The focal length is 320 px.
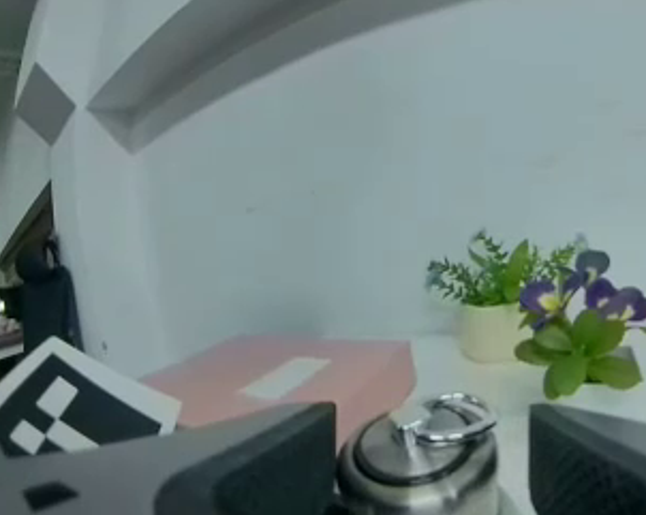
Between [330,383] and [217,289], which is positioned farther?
[217,289]

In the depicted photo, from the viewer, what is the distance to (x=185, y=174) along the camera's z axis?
2.931 feet

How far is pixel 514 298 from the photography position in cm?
36.5

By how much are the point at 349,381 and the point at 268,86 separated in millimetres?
636

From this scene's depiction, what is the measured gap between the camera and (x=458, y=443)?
8.3 cm

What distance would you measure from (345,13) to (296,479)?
713 mm

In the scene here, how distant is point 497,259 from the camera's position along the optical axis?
39.5cm

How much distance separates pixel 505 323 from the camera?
1.181 feet

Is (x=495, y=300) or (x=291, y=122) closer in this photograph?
(x=495, y=300)

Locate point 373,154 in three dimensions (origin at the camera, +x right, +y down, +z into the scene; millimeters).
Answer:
(84, -184, 557)

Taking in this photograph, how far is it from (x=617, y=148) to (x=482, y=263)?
0.903 ft

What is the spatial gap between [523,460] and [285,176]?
63.2 centimetres

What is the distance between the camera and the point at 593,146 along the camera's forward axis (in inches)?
13.49

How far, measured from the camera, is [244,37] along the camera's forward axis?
708 millimetres

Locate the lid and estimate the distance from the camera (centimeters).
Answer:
(418, 479), 7.7 centimeters

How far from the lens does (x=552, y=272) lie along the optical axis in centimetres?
35.7

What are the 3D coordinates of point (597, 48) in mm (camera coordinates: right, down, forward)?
(389, -325, 309)

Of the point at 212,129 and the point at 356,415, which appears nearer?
the point at 356,415
